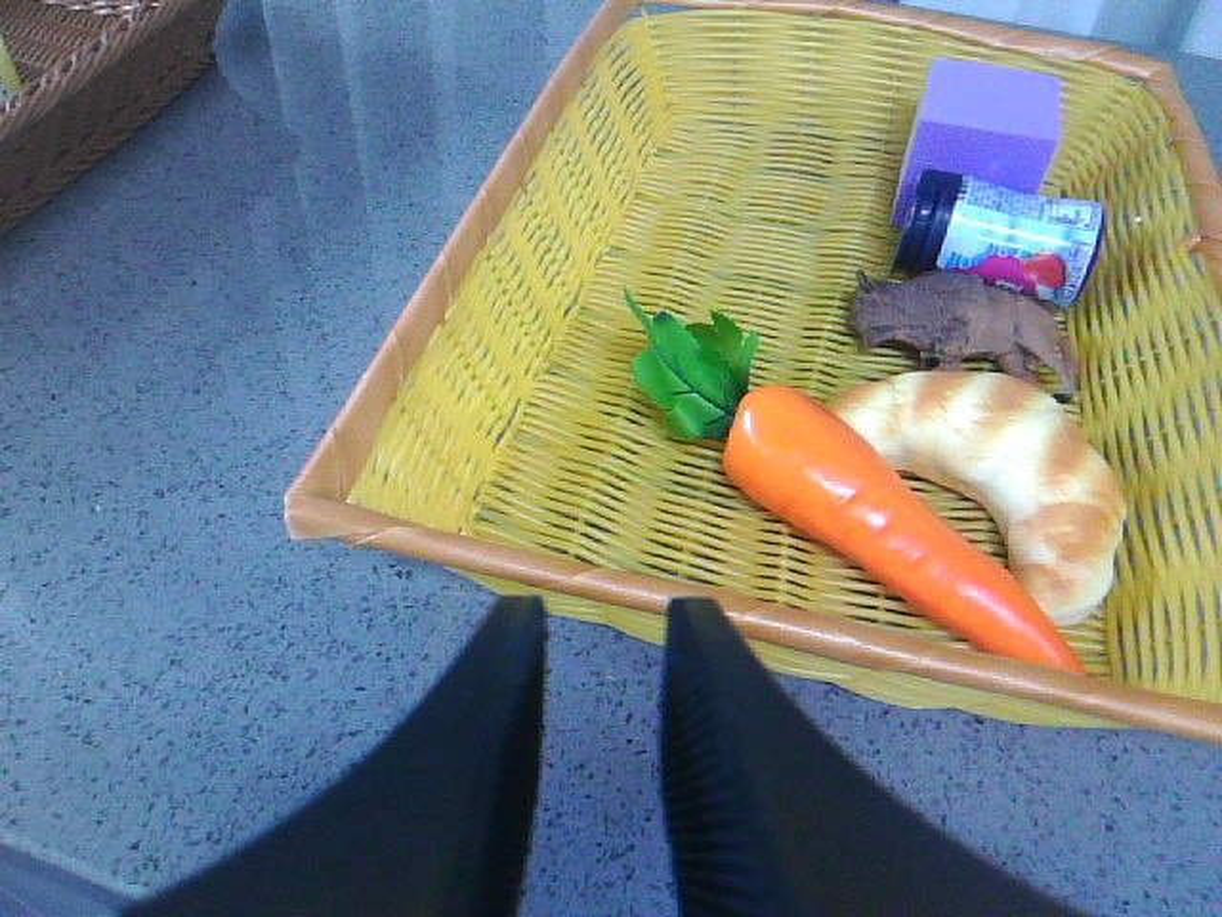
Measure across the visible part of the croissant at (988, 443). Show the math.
Real size ~ 9.1 cm
Edge pixels: (914, 373), (1114, 563)
Size in pixels = sqrt((1114 - 914)**2 + (563 - 373)**2) = 276 px
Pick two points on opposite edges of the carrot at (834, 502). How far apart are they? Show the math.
Real size ~ 3.7 cm
Edge pixels: (805, 534), (880, 455)
Size in pixels = sqrt((880 - 805)**2 + (534 - 455)**2) = 109 px
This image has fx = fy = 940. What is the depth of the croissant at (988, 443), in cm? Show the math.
Distance = focal length * real size / size in pixels = 940 * 9.1 / 276 = 31.0 cm
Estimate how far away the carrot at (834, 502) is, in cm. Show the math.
Distance = focal length * real size / size in pixels = 940 * 3.7 / 109 = 31.9 cm
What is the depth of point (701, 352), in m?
0.351
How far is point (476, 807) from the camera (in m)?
0.073
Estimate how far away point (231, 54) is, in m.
0.536
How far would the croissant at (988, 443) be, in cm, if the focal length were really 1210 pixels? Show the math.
Distance = focal length * real size / size in pixels = 1210 * 9.1 / 276 = 39.9 cm
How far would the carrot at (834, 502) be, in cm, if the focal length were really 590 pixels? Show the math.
Distance = focal length * real size / size in pixels = 590 * 3.7 / 109 = 20.0 cm
